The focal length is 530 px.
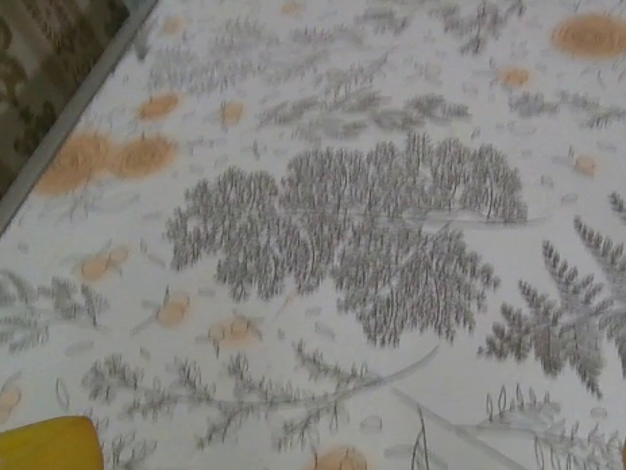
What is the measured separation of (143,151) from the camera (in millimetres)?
279

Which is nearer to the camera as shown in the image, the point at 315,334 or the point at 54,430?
the point at 54,430

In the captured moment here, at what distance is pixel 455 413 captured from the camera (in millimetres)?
167

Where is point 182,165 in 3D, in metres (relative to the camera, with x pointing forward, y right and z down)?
(0.266, -0.064, -0.034)

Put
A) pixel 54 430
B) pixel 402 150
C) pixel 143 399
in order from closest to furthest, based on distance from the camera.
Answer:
1. pixel 54 430
2. pixel 143 399
3. pixel 402 150

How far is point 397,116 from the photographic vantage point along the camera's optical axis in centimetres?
25.8

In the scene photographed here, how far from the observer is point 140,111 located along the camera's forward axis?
30.1cm

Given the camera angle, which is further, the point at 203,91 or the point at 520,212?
the point at 203,91

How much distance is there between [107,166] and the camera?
277 mm

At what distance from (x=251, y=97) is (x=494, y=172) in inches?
5.41

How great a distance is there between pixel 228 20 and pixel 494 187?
21.4cm

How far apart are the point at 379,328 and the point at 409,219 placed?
0.052 m

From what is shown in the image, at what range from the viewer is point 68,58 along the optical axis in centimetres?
40.7

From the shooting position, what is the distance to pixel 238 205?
0.794ft

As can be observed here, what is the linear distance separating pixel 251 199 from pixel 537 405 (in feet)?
0.482

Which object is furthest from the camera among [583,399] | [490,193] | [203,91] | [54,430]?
[203,91]

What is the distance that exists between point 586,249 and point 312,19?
0.218 metres

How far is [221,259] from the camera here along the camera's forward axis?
0.738 ft

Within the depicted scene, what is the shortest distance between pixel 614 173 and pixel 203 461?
7.67 inches

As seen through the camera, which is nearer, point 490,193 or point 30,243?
point 490,193

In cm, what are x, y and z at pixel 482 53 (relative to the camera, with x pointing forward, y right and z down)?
(27.6, 9.0, -9.7)

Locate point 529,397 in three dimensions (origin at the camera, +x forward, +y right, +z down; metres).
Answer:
(0.165, 0.070, 0.053)

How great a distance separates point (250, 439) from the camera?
0.176 m
